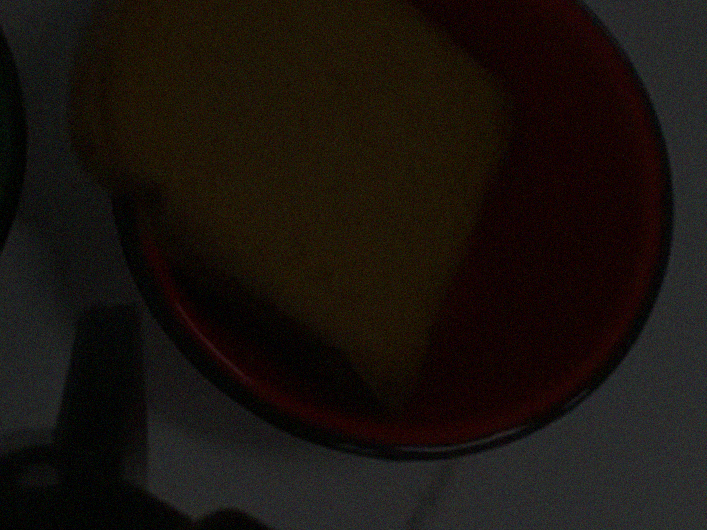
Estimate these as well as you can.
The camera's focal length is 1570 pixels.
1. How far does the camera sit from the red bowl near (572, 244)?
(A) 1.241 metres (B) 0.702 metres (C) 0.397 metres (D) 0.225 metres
C
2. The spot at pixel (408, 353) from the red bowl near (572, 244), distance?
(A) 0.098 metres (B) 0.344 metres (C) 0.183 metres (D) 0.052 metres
D
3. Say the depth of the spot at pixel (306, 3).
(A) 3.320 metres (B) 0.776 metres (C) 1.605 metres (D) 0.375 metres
D
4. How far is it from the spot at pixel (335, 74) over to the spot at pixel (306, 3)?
0.018 metres
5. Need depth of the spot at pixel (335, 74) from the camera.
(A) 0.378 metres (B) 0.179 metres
A
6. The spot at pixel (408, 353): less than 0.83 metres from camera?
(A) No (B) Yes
B
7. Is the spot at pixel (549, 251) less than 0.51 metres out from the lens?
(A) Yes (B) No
A
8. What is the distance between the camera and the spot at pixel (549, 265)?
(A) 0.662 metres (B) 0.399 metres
B
